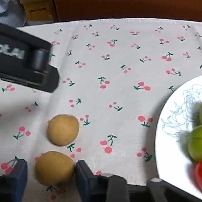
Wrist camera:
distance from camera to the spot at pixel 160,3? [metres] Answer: 0.349 m
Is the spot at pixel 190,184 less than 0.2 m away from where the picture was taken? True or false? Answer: true
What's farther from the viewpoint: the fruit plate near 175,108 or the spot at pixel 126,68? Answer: the spot at pixel 126,68
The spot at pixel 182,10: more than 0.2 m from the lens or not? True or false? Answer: true
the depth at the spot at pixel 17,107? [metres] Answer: 0.228 m
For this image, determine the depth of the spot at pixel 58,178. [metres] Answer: 0.129 m
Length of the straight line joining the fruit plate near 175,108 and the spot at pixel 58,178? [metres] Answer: 0.121 m
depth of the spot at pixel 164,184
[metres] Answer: 0.087 m
